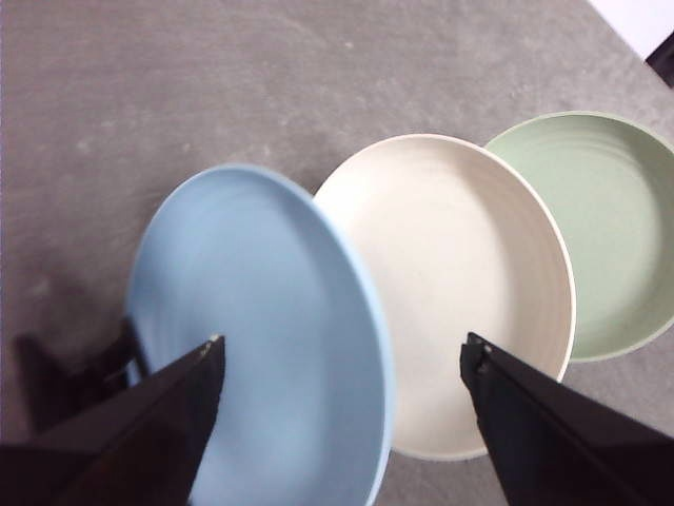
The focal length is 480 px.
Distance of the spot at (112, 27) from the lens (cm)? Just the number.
48.1
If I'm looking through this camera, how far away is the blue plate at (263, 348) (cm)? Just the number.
23.8
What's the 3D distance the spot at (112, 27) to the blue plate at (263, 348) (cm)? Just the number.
41.3
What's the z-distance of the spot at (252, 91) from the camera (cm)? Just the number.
50.1
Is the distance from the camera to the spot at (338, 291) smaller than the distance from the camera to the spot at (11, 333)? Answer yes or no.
yes
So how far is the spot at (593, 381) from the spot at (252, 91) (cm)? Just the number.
44.1
